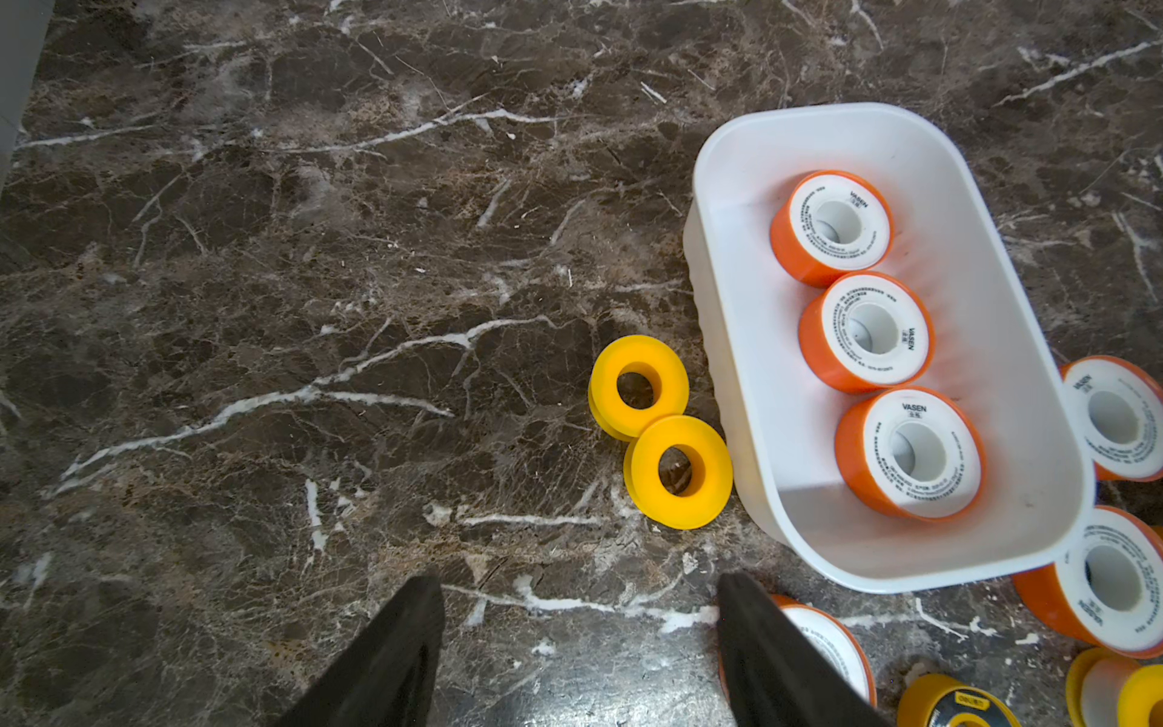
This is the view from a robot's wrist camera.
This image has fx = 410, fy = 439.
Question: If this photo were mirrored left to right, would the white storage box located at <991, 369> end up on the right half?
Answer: No

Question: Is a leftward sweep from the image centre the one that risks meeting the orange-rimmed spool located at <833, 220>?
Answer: No

